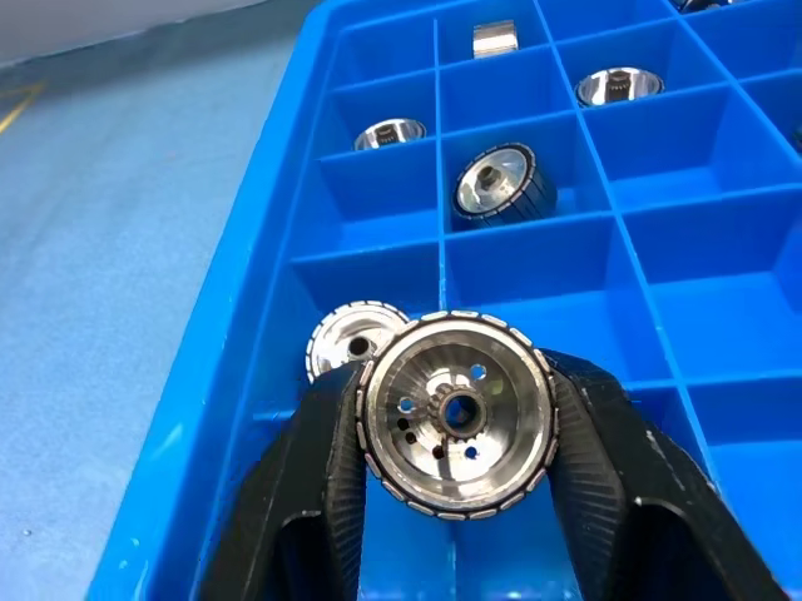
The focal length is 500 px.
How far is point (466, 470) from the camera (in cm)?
9.4
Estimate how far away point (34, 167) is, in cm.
35.4
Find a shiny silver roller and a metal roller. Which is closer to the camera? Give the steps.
Shiny silver roller: pixel (458, 413), depth ~ 9.7 cm
Metal roller: pixel (503, 188), depth ~ 17.3 cm
Comparison: 9.7 < 17.3
Answer: shiny silver roller
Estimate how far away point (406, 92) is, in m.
0.22
